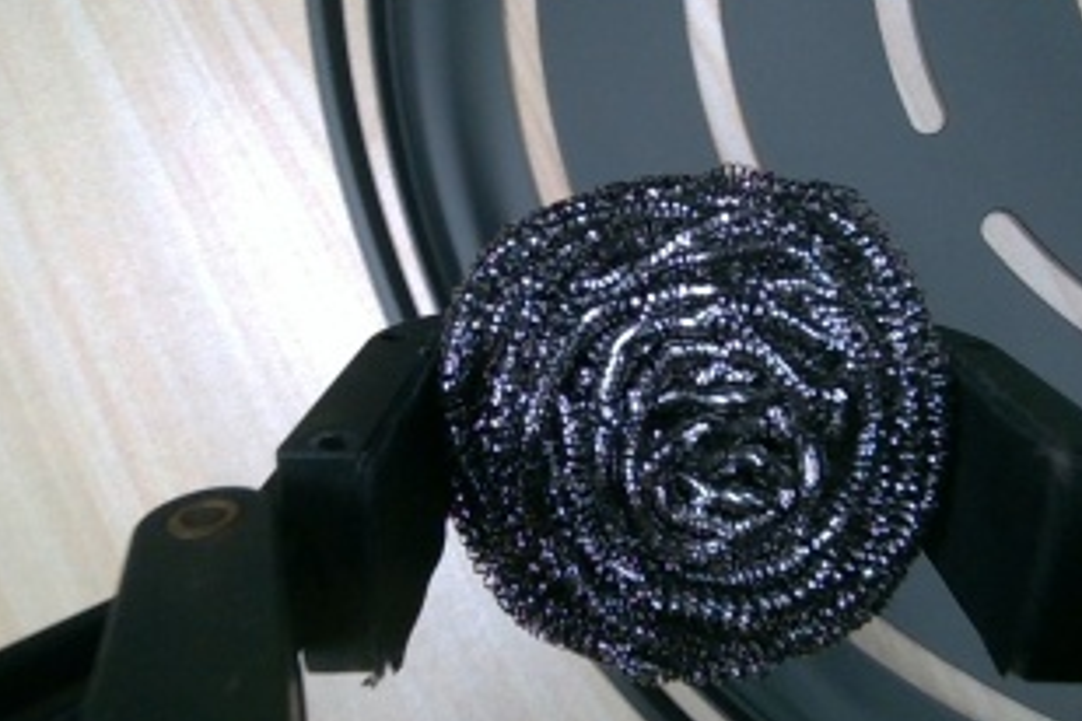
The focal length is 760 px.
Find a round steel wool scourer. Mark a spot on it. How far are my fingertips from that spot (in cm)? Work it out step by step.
Where the fingertips would meet: pixel (657, 355), depth ≈ 11.2 cm
Round steel wool scourer: pixel (695, 372), depth ≈ 6.6 cm
Ahead = object depth − fingertip depth = 6.6 − 11.2 = -4.6 cm
Right of the fingertips ≈ 0.0 cm
Down from the fingertips ≈ -0.1 cm
Distance = √(ahead² + right² + down²) = √((-4.6)² + 0.0² + (-0.1)²) = 4.6 cm
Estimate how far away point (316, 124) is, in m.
0.175
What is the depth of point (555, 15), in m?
0.169
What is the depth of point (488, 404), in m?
0.071
